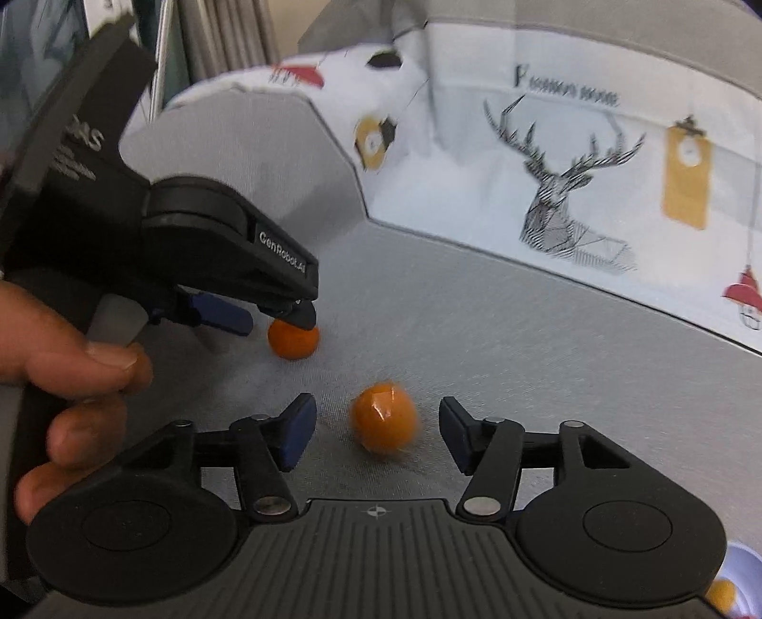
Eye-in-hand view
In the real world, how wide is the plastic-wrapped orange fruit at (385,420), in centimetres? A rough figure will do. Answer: Close to 4cm.
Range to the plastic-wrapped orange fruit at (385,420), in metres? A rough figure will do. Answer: Depth: 0.19m.
